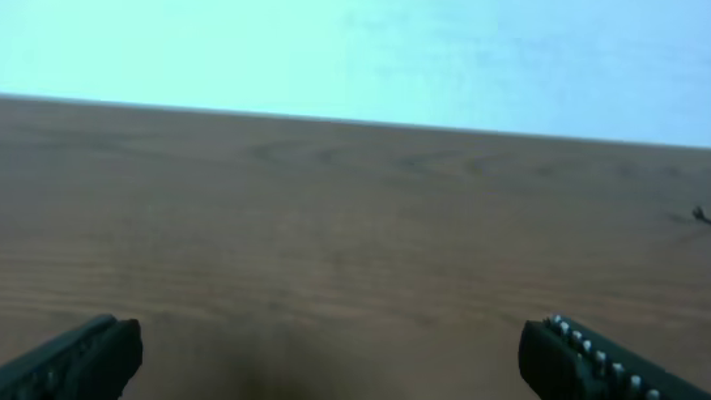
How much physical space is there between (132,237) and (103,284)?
0.057 m

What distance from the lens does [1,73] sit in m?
0.538

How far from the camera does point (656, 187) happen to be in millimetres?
618

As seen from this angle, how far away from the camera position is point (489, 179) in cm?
56.7

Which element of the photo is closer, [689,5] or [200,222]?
[200,222]

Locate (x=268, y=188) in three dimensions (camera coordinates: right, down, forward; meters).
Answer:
(-0.100, -0.013, 0.483)

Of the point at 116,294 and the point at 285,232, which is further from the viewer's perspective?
the point at 285,232

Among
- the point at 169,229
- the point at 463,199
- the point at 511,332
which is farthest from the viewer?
the point at 463,199

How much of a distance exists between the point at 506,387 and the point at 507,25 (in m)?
0.458

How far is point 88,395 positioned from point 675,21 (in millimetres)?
776

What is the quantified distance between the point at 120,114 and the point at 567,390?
0.616m

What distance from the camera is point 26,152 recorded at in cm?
46.7

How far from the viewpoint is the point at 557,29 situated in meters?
0.588

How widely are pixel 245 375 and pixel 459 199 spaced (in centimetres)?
32.5

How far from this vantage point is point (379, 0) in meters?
0.537

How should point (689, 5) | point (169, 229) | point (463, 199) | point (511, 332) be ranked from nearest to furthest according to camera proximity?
point (511, 332) < point (169, 229) < point (463, 199) < point (689, 5)

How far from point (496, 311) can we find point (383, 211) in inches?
6.24

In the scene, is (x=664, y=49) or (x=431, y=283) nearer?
(x=431, y=283)

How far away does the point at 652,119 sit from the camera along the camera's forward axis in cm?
70.2

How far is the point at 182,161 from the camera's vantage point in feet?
1.638

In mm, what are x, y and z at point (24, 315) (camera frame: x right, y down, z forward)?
(-259, 91, 318)

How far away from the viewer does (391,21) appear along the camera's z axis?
1.822ft

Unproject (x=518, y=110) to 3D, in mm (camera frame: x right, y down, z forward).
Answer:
(250, -138, 663)
